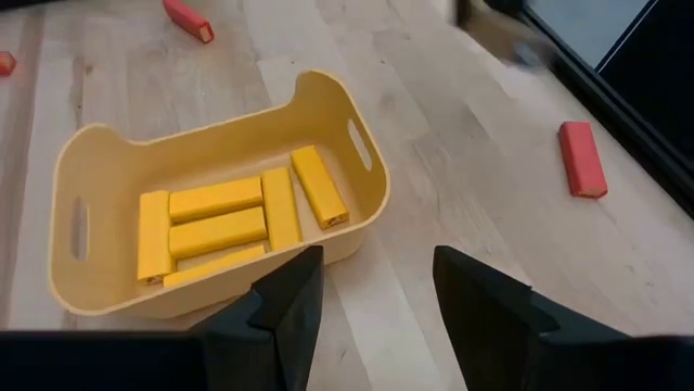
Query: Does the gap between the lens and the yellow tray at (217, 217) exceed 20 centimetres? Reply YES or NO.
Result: YES
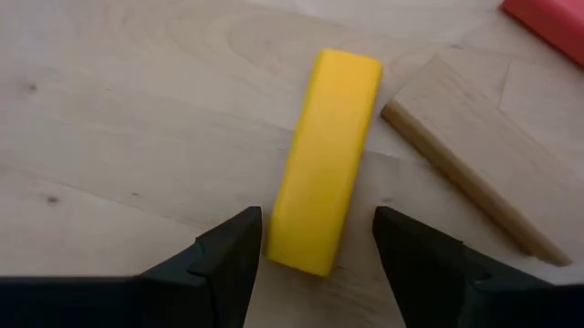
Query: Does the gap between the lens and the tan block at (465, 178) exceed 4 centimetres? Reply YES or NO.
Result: YES
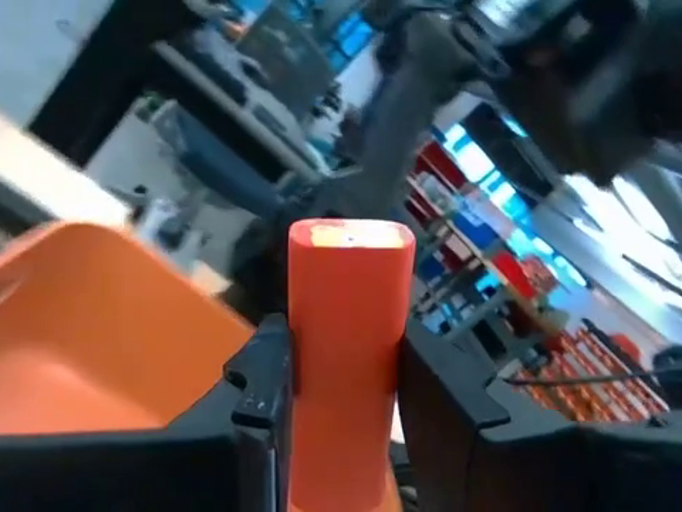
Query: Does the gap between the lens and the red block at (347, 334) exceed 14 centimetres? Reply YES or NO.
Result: NO
